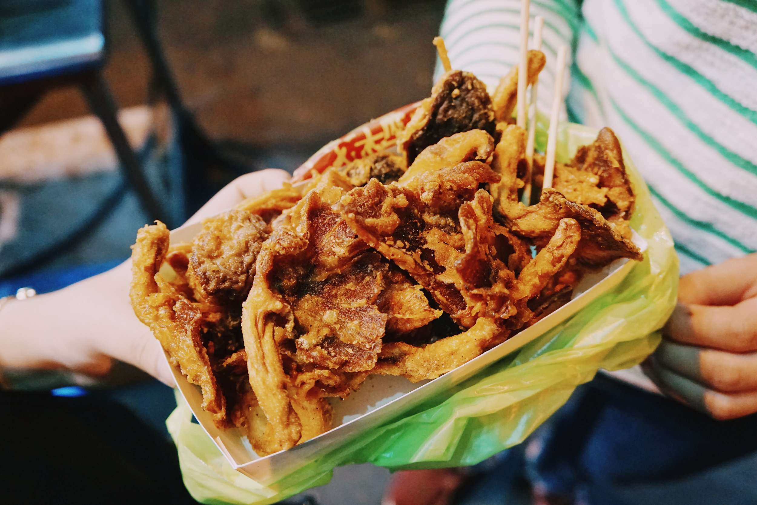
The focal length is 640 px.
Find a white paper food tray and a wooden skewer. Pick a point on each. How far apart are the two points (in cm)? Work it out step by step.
White paper food tray: pixel (378, 389), depth ~ 27.2 cm
Wooden skewer: pixel (532, 111), depth ~ 28.9 cm
Difference in the image plane ~ 14.1 cm
Depth difference = 28.9 - 27.2 = 1.7 cm
Total distance = sqrt(difference in the image plane**2 + depth difference**2) = sqrt(14.1**2 + 1.7**2) = 14.2 cm
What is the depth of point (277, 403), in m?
0.231
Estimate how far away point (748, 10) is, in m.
0.261
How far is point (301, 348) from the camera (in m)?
0.239
